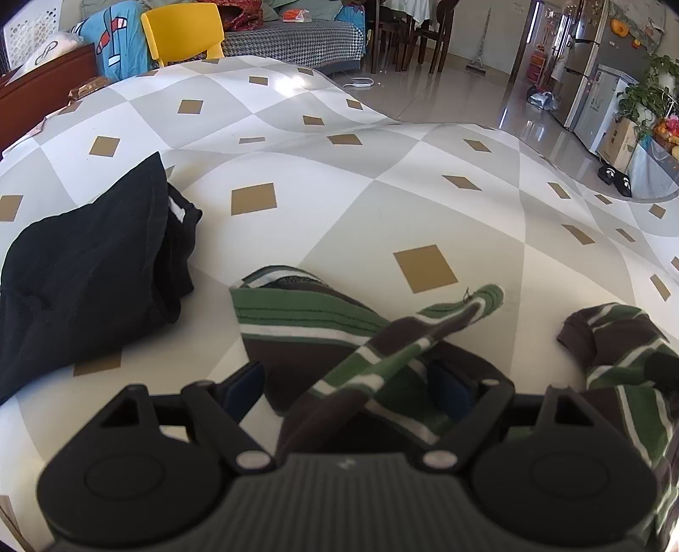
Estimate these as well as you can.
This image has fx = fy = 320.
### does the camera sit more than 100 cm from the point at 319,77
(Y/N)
N

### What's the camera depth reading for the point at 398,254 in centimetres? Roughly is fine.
25 cm

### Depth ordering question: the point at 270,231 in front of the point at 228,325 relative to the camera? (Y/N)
N

